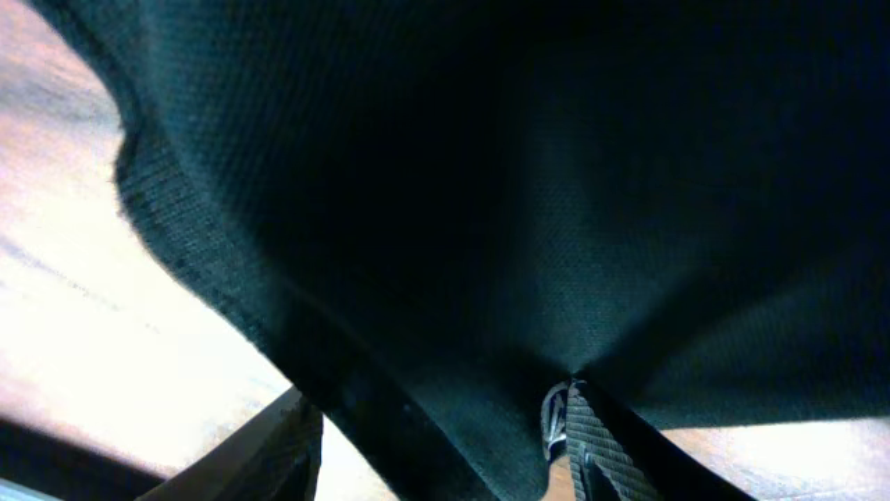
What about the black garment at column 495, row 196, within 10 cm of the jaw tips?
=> Yes.
